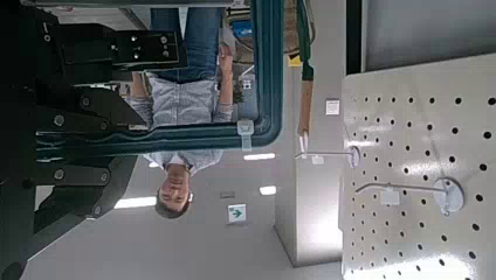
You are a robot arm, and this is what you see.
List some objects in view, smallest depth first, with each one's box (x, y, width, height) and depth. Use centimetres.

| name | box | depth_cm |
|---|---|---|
| metal pegboard hook | [356, 177, 108, 39] | 25.4 |
| white pegboard | [339, 55, 157, 225] | 28.4 |
| metal pegboard hook | [295, 132, 65, 36] | 42.7 |

